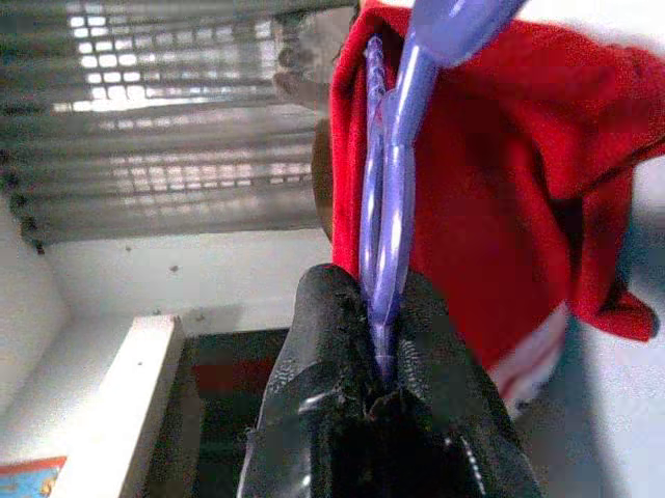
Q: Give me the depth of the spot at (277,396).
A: roughly 6.0cm
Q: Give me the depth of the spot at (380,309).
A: roughly 6.8cm
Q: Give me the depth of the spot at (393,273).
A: roughly 6.5cm
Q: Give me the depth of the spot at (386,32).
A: roughly 11.7cm
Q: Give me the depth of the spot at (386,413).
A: roughly 6.0cm
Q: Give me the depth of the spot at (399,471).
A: roughly 6.0cm
